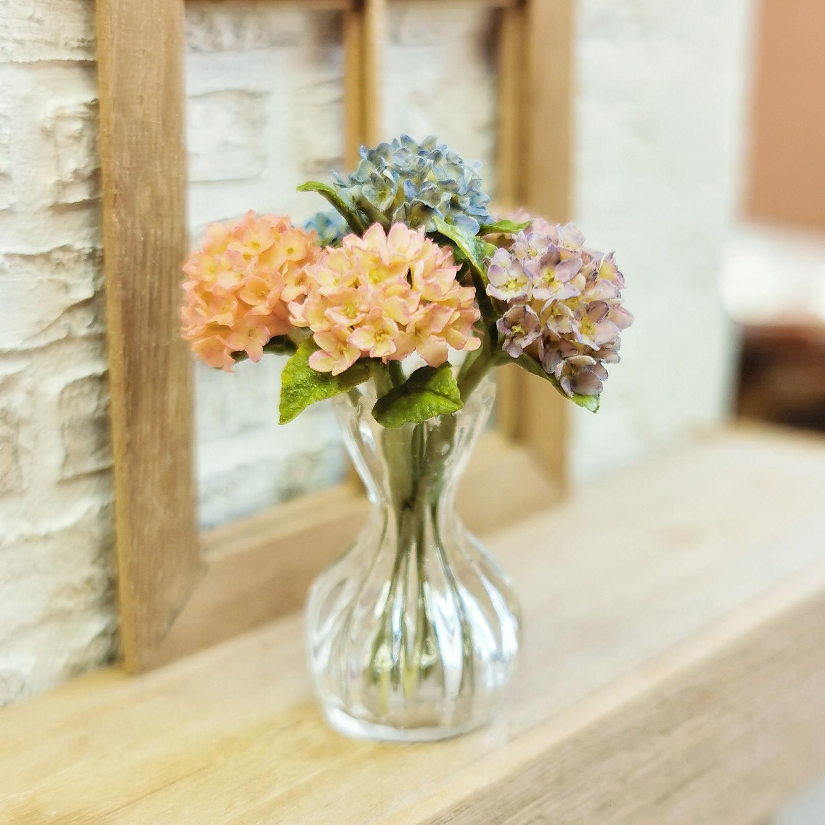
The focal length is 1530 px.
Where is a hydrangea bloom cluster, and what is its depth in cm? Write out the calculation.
Pixel: (385, 301)
Edges: (290, 306), (474, 295)
Span in the image = sqrt((474 - 290)**2 + (306 - 295)**2) = 184 px
Real span ~ 1.3 cm
Depth = focal length * real span / span in the image = 1530 * 1.3 / 184 = 10.8 cm
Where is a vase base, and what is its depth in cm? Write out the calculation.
Pixel: (396, 733)
Edges: (327, 721), (488, 721)
Span in the image = 488 - 327 = 161 px
Real span ~ 1.3 cm
Depth = focal length * real span / span in the image = 1530 * 1.3 / 161 = 12.4 cm
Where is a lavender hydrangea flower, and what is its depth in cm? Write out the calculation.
Pixel: (559, 304)
Edges: (525, 230), (599, 392)
Span in the image = sqrt((599 - 525)**2 + (392 - 230)**2) = 178 px
Real span ~ 1.3 cm
Depth = focal length * real span / span in the image = 1530 * 1.3 / 178 = 11.2 cm
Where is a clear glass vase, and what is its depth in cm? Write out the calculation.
Pixel: (413, 589)
Edges: (408, 740), (416, 425)
Span in the image = sqrt((416 - 408)**2 + (740 - 425)**2) = 315 px
Real span ~ 2.5 cm
Depth = focal length * real span / span in the image = 1530 * 2.5 / 315 = 12.1 cm
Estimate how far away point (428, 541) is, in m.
0.12
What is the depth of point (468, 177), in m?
0.11
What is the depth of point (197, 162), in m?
0.13
